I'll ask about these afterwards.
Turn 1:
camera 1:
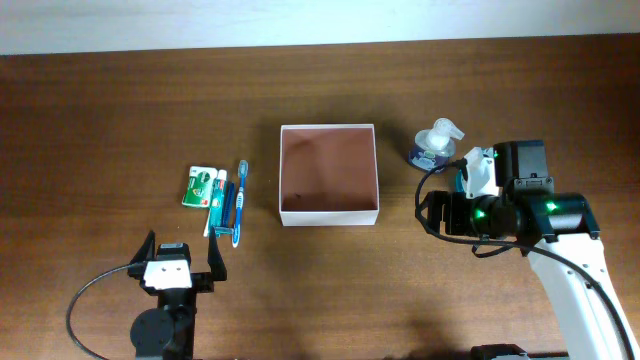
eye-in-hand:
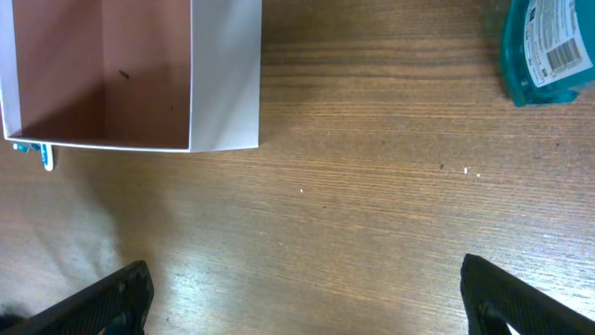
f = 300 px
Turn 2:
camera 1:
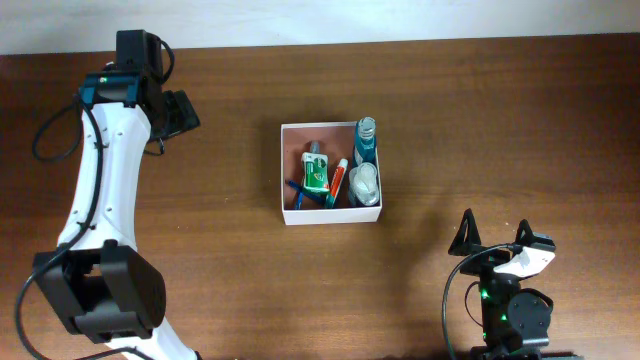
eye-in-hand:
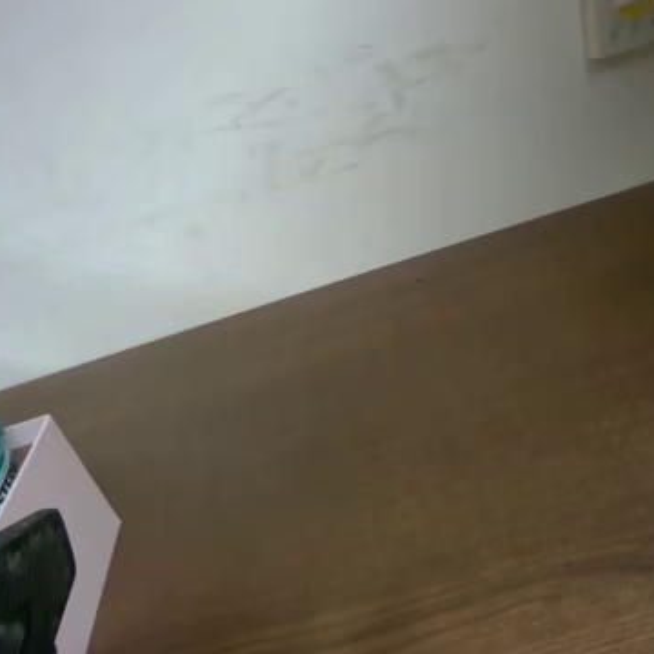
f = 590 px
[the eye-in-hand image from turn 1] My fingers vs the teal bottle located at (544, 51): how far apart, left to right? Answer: 12.1 centimeters right
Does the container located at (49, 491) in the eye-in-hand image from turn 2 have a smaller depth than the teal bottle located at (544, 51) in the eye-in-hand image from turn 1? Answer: nope
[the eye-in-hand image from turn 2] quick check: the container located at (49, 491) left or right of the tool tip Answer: left
